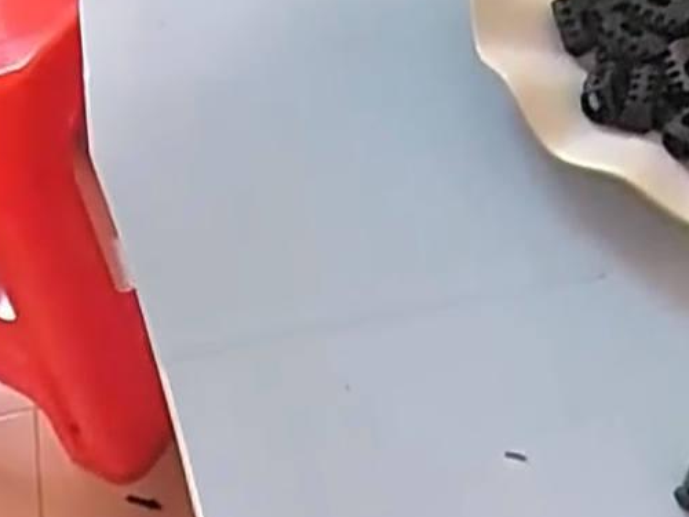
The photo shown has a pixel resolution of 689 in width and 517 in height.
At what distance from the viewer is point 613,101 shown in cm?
33.2

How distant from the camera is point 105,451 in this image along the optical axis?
1031 mm

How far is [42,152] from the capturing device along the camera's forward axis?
0.78m

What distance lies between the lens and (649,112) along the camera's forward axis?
0.33 metres

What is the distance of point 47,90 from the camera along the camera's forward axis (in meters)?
0.73

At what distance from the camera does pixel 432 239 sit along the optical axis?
18.44 inches

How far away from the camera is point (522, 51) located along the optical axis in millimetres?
346

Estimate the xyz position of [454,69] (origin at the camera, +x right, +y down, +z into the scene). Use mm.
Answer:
(46, -79, 439)

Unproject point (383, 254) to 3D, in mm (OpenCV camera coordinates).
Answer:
(18, -2, 472)

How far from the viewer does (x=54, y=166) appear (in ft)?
2.61

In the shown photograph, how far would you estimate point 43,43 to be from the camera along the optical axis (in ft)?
2.47
